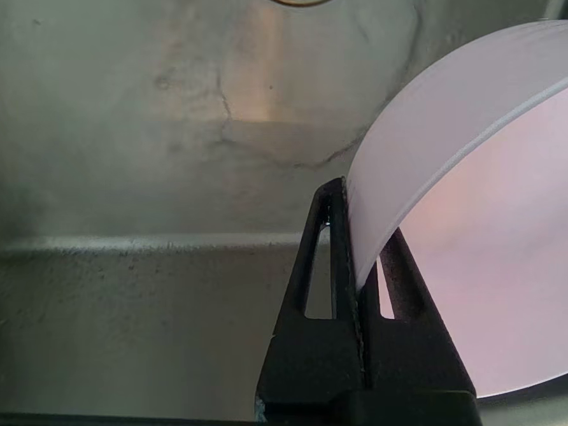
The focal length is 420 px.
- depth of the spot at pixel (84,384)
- Somewhere near 10.3 in.
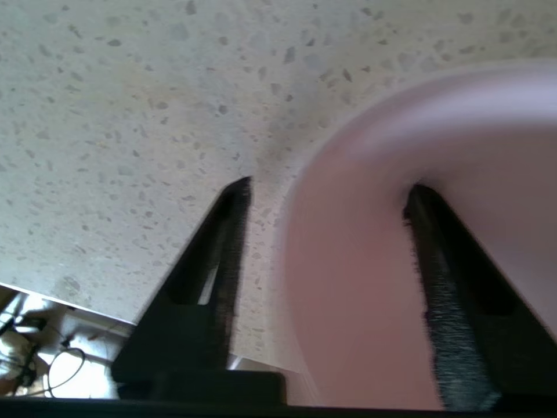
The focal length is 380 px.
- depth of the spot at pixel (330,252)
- Somewhere near 5.6 in.
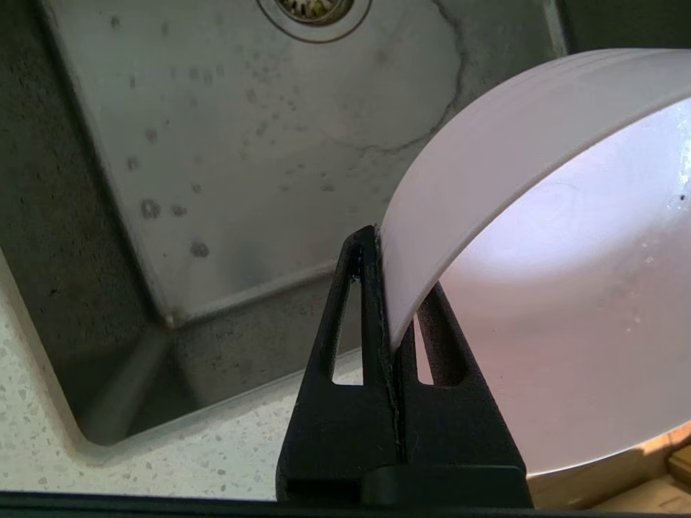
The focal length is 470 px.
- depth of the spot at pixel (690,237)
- Somewhere near 6.0 in.
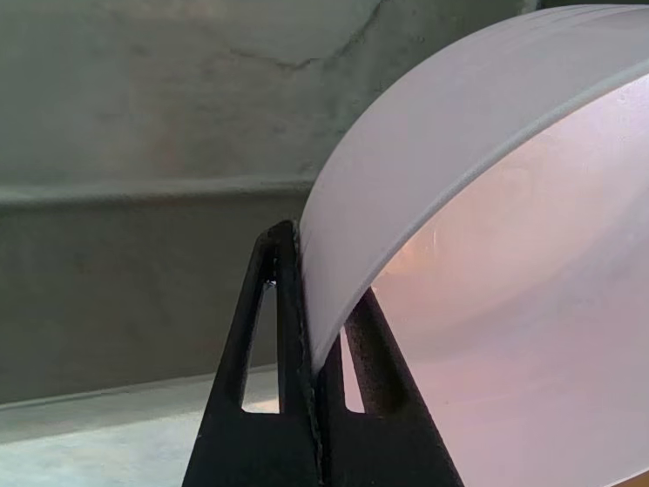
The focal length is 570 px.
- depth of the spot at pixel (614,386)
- Somewhere near 6.6 in.
